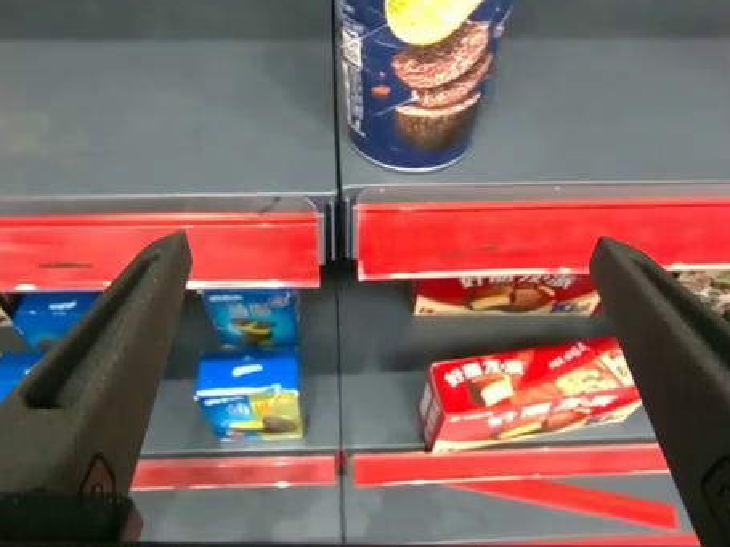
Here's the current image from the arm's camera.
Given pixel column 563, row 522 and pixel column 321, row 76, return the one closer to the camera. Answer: pixel column 321, row 76
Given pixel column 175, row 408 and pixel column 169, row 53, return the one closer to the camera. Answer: pixel column 169, row 53
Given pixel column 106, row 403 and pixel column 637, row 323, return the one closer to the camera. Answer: pixel column 106, row 403
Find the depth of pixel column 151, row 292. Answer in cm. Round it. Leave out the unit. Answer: 10
